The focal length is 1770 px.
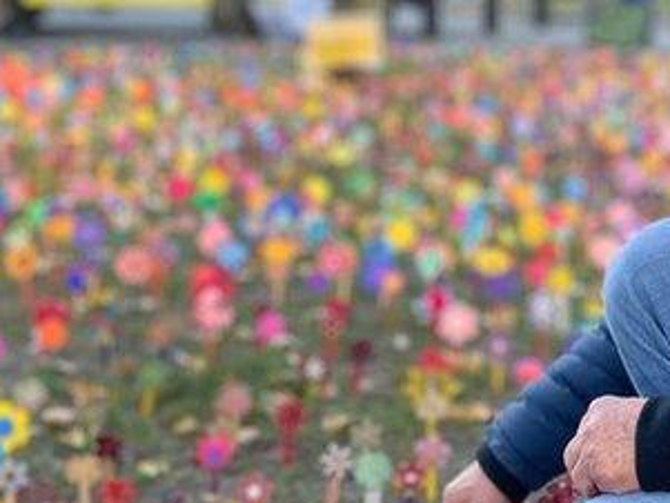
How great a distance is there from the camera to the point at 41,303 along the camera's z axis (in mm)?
4904

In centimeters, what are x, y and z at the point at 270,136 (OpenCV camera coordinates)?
(-28, -50, 787)

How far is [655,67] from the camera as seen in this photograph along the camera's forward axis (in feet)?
42.0

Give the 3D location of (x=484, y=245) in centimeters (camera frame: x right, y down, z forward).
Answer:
(48, -2, 570)

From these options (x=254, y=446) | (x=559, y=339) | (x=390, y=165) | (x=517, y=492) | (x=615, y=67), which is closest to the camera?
(x=517, y=492)

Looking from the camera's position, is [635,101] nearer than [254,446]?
No

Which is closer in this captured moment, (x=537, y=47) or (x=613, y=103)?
(x=613, y=103)

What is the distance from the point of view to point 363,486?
11.0ft

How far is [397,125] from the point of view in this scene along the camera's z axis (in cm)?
898

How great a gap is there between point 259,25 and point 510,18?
5736 millimetres

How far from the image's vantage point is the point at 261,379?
4.34 m

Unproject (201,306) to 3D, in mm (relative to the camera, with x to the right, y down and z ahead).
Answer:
(-310, 128, 4221)

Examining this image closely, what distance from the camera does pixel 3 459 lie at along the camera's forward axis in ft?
11.1

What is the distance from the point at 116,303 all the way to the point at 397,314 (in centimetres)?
80

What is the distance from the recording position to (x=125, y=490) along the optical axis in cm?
307

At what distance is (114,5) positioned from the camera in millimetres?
18353

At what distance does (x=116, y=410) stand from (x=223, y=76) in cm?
715

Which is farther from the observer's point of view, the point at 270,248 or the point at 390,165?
the point at 390,165

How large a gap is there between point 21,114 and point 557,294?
4521 mm

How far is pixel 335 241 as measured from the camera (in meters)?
5.50

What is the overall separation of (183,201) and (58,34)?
12.3 meters

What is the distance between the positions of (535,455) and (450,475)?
1351mm

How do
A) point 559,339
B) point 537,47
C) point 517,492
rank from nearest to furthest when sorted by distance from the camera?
point 517,492, point 559,339, point 537,47
